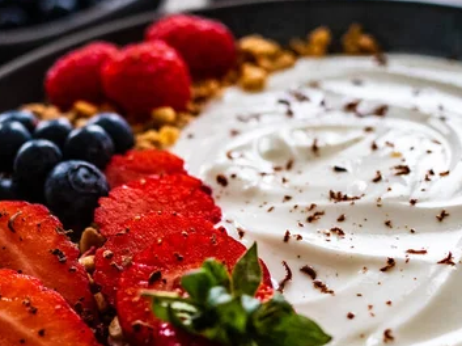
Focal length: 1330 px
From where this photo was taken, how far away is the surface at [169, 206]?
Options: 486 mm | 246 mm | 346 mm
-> 246 mm
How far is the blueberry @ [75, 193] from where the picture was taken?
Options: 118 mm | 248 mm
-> 248 mm
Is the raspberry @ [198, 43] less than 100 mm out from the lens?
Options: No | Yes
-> No
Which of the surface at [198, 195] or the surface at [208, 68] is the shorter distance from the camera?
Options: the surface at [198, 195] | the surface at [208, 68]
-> the surface at [198, 195]
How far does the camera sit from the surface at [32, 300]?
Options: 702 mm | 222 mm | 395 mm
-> 222 mm
